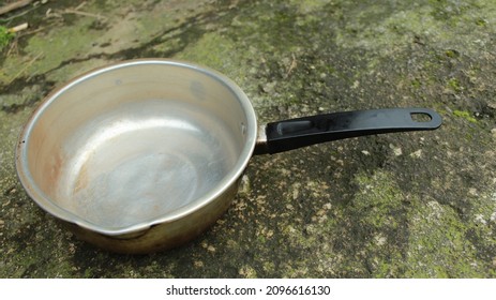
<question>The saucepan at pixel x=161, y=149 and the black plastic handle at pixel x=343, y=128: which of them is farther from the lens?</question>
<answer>The saucepan.</answer>
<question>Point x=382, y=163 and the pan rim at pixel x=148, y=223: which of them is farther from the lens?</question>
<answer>Point x=382, y=163.</answer>
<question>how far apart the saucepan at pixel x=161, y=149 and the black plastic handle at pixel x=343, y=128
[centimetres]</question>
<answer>18.6 centimetres.</answer>
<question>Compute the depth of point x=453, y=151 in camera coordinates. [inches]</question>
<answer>25.4 inches.</answer>
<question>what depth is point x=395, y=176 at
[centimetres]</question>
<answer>62.9 centimetres.</answer>
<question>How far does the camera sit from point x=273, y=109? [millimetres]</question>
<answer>701 millimetres.</answer>
